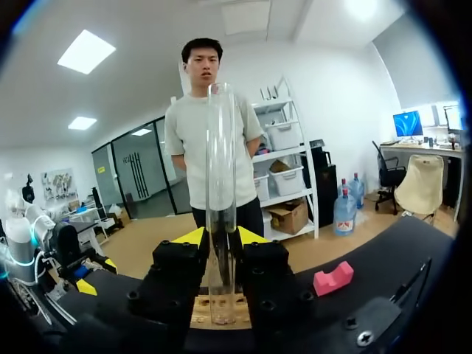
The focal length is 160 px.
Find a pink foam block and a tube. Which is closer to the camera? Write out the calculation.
Pink foam block: at (325, 283), depth ≈ 19.2 cm
Tube: at (220, 128), depth ≈ 11.4 cm
Depths: 11.4 < 19.2
Answer: tube
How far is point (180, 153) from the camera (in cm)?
79.9
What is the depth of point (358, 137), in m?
1.587
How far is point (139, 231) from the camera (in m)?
2.717
